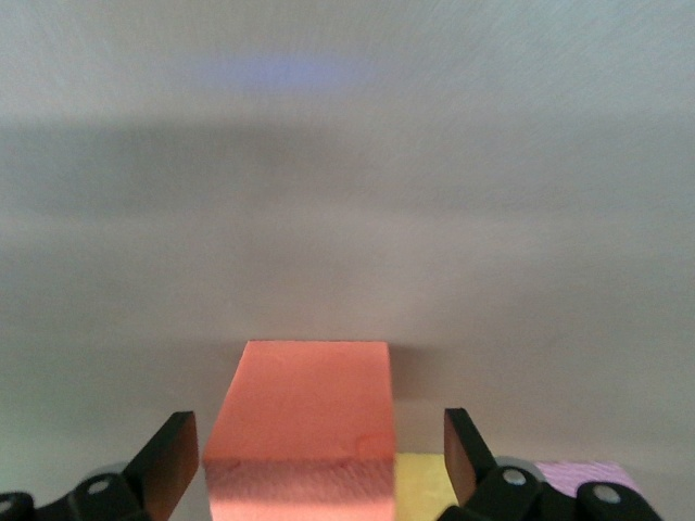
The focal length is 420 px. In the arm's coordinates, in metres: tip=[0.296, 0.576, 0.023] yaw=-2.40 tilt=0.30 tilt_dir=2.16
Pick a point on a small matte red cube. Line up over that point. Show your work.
Small matte red cube: at (310, 417)
Where the gripper would land: (322, 415)
Error right in the picture ≈ -0.001 m
Error up in the picture ≈ 0.020 m
Picture right, in the arm's axes = (cos(yaw), sin(yaw)) = (cos(-2.40), sin(-2.40)) = (-0.737, -0.675)
Picture up, in the arm's axes = (-sin(yaw), cos(yaw)) = (0.675, -0.737)
Move = error right * picture right + error up * picture up = -0.001 * (-0.737, -0.675) + 0.020 * (0.675, -0.737) = (0.014, -0.014) m
New position = tip + move = (0.296, 0.576) + (0.014, -0.014) = (0.310, 0.562) m
Length of the move = sqrt(0.014^2 + (-0.014)^2) = 0.01980 m
Lined up already (within 0.02 m)? 0.01980 < 0.02, so yes
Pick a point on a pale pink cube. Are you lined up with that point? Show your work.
Pale pink cube: at (581, 473)
Where the gripper would land: (322, 415)
Error right in the picture ≈ 0.122 m
Error up in the picture ≈ -0.055 m
Picture right, in the arm's axes = (cos(yaw), sin(yaw)) = (cos(-2.40), sin(-2.40)) = (-0.737, -0.675)
Picture up, in the arm's axes = (-sin(yaw), cos(yaw)) = (0.675, -0.737)
Move = error right * picture right + error up * picture up = 0.122 * (-0.737, -0.675) + (-0.055) * (0.675, -0.737) = (-0.127, -0.042) m
New position = tip + move = (0.296, 0.576) + (-0.127, -0.042) = (0.169, 0.534) m
Length of the move = sqrt((-0.127)^2 + (-0.042)^2) = 0.134 m
Lined up (within 0.02 m)? 0.134 >= 0.02, so no
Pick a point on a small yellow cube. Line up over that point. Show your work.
Small yellow cube: at (426, 482)
Where the gripper would land: (322, 415)
Error right in the picture ≈ 0.045 m
Error up in the picture ≈ -0.047 m
Picture right, in the arm's axes = (cos(yaw), sin(yaw)) = (cos(-2.40), sin(-2.40)) = (-0.737, -0.675)
Picture up, in the arm's axes = (-sin(yaw), cos(yaw)) = (0.675, -0.737)
Move = error right * picture right + error up * picture up = 0.045 * (-0.737, -0.675) + (-0.047) * (0.675, -0.737) = (-0.065, 0.004) m
New position = tip + move = (0.296, 0.576) + (-0.065, 0.004) = (0.231, 0.580) m
Length of the move = sqrt((-0.065)^2 + 0.004^2) = 0.065 m
Lined up already (within 0.02 m)? 0.065 >= 0.02, so no
